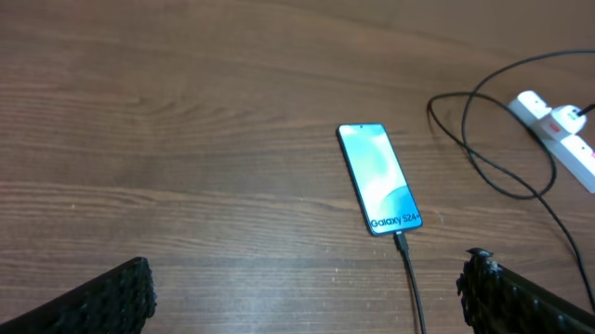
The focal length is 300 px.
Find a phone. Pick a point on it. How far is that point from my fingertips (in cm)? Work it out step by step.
Where the fingertips would meet: at (295, 274), depth ≈ 9.5 cm
Phone: at (385, 196), depth ≈ 38.4 cm
Forward = object depth - fingertip depth = 38.4 - 9.5 = 28.9 cm
Right of the fingertips ≈ 11.1 cm
Down from the fingertips ≈ 0.3 cm
Straight-line distance = √(forward² + right² + down²) = √(28.9² + 11.1² + 0.3²) = 31.0 cm
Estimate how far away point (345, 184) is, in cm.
38.7
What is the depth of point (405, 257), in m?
0.355
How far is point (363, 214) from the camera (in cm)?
37.2
